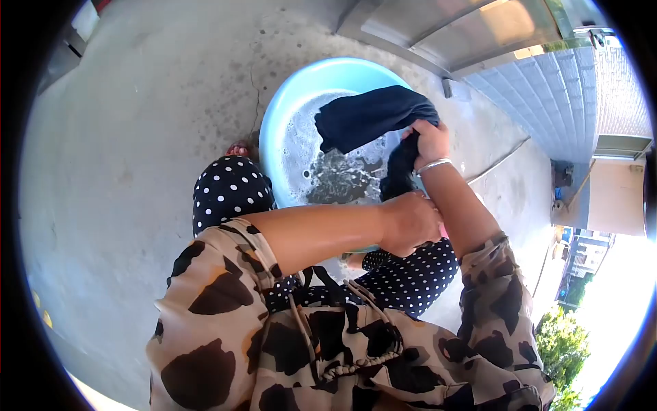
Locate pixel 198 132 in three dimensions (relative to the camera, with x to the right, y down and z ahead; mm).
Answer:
(-435, -207, 518)

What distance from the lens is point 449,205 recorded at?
0.279 meters

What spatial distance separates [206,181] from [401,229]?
246 millimetres

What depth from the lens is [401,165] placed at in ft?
1.091

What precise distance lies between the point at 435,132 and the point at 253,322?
31.9 cm

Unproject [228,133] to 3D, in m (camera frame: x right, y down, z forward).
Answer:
(-0.347, -0.204, 0.566)

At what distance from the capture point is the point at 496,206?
1.219 metres

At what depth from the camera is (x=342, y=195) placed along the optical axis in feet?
2.243

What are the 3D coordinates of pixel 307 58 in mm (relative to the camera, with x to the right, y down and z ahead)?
(-121, -524, 650)

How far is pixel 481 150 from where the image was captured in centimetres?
109.0

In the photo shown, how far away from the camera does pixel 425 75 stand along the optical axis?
2.875 feet

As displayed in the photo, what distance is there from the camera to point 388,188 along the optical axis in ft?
1.144

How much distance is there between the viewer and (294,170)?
0.615 meters

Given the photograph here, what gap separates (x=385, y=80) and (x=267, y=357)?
0.688 metres

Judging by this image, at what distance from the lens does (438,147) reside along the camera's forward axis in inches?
10.85
